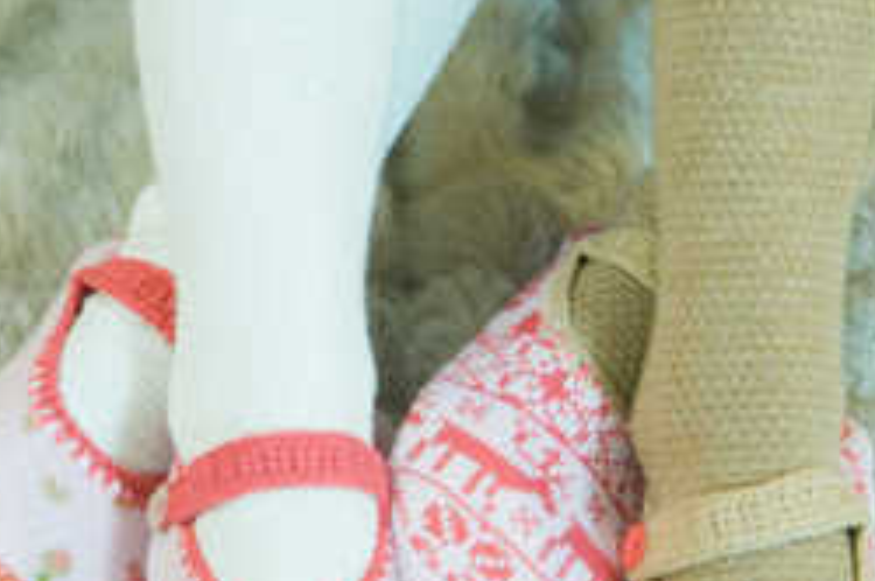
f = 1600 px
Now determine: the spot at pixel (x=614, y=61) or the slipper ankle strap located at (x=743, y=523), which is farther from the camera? the spot at pixel (x=614, y=61)
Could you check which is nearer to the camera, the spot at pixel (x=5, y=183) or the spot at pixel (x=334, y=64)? the spot at pixel (x=334, y=64)
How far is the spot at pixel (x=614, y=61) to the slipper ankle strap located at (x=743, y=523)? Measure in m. about 0.309 meters
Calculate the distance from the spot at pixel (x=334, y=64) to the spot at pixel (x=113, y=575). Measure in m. about 0.194 meters
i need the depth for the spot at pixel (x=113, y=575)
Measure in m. about 0.560 meters
